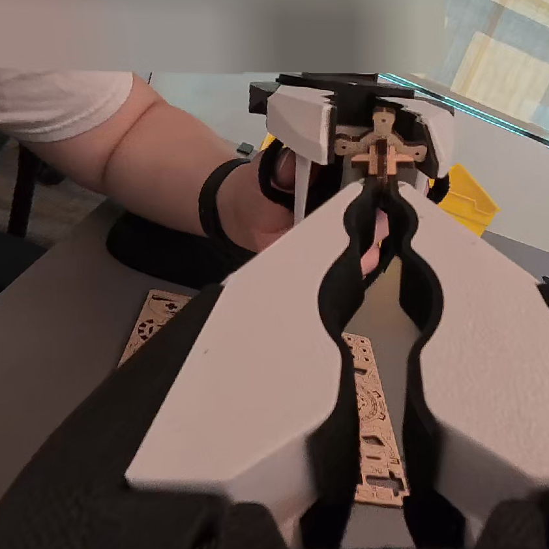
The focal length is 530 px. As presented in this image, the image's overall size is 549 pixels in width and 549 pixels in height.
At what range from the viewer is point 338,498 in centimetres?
30.4

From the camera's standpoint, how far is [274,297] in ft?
0.312

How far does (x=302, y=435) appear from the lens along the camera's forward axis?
72 millimetres

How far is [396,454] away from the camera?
0.347 m

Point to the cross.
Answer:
(376,147)

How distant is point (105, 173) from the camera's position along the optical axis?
18.73 inches

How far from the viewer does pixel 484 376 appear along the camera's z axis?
74 mm
